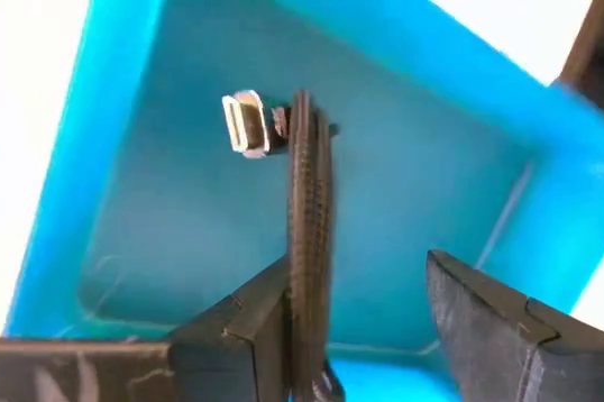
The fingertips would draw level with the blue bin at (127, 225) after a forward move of 5.8 centimetres.
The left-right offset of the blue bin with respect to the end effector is 10.5 centimetres to the left.
